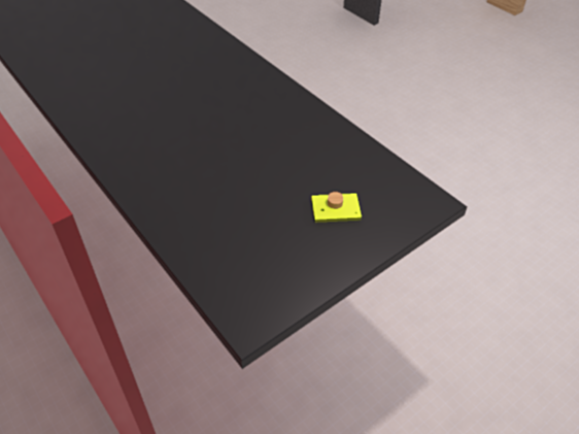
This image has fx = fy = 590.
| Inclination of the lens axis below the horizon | 48 deg |
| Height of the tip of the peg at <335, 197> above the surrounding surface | 0.6 inches |
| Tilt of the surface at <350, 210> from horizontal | 1 deg |
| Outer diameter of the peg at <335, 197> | 1.3 inches |
